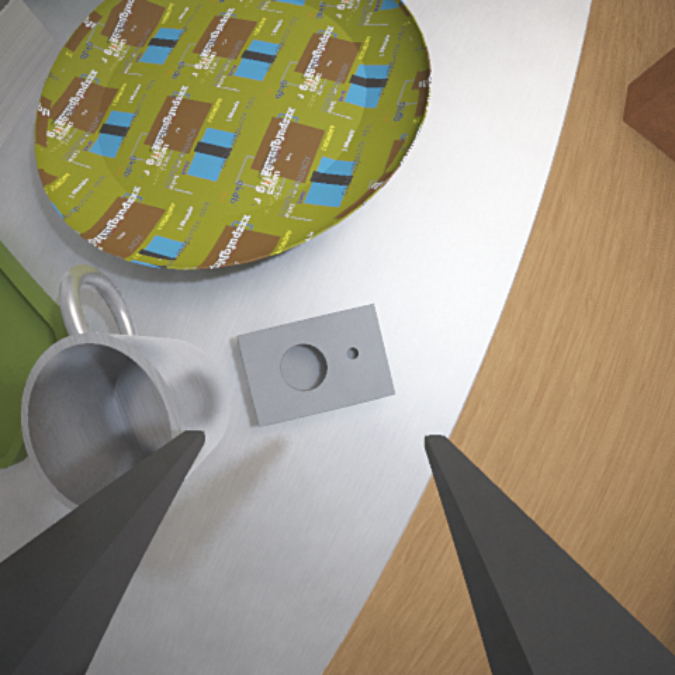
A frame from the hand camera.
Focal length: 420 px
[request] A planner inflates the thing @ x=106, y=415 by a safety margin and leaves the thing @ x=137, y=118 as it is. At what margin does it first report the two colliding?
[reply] 0.012 meters
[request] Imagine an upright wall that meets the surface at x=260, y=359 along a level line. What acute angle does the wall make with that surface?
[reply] 90°
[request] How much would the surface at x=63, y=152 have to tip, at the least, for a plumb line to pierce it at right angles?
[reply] 36°
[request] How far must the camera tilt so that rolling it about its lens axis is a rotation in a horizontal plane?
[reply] 3°
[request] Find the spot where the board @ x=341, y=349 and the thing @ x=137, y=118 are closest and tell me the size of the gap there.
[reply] 0.038 meters
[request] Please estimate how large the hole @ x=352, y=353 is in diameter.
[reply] 0.006 meters
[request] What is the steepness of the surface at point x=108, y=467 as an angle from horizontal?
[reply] 90°
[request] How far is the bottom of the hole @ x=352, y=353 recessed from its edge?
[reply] 0.005 meters
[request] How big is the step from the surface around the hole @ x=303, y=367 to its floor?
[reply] 0.008 meters
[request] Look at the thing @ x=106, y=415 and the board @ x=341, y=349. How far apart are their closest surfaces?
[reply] 0.014 meters
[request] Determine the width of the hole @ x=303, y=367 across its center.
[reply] 0.025 meters
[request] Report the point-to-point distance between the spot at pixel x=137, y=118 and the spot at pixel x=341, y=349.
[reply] 0.199 meters
